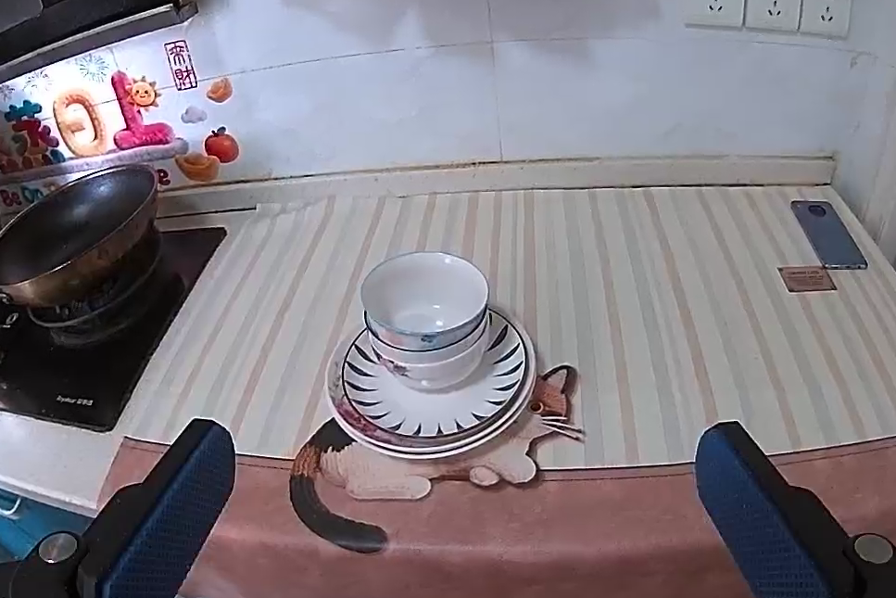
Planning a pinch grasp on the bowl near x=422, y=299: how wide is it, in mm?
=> 107 millimetres
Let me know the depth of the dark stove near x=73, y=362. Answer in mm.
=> 607 millimetres
